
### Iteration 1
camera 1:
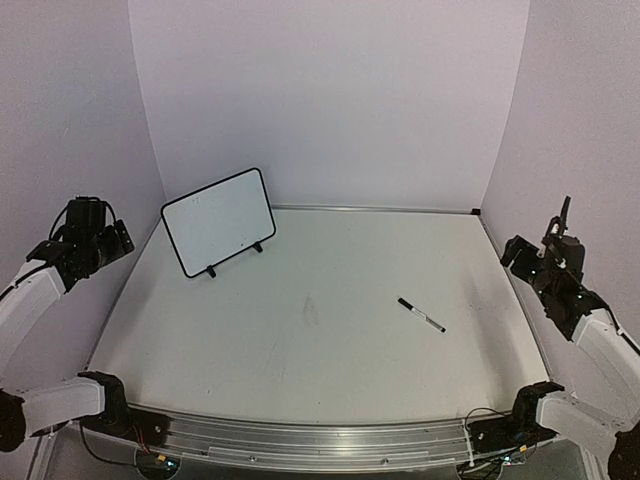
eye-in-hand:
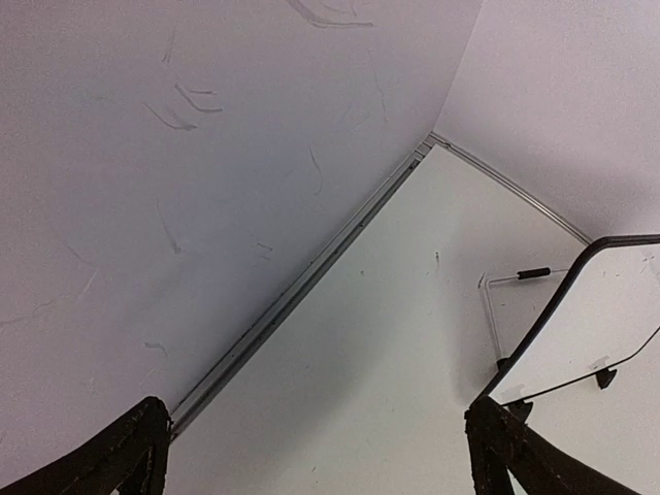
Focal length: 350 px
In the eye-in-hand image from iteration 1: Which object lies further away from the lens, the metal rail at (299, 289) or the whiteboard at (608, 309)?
The metal rail.

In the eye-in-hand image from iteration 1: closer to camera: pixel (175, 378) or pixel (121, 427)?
Pixel (121, 427).


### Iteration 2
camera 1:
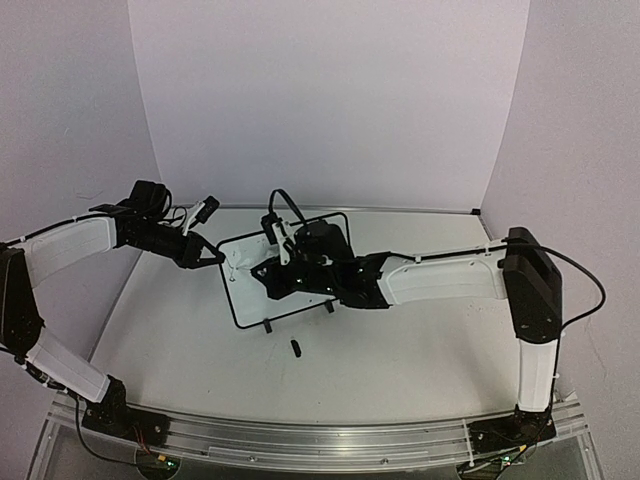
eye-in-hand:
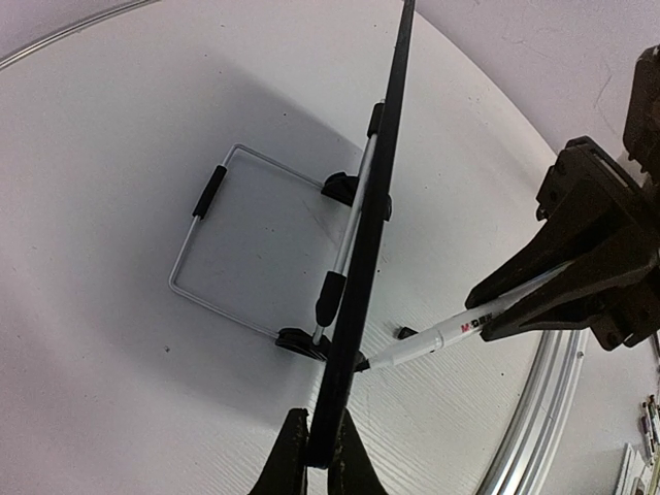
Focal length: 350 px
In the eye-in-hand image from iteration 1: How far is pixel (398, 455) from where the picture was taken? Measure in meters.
0.279 metres.

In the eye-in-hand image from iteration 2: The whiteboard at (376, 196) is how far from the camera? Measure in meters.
0.085 metres.

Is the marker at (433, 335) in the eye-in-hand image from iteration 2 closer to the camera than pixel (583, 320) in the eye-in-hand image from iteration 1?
Yes.

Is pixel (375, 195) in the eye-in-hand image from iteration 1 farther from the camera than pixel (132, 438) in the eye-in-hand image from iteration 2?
Yes.

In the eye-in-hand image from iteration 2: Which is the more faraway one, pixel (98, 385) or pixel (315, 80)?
Pixel (315, 80).

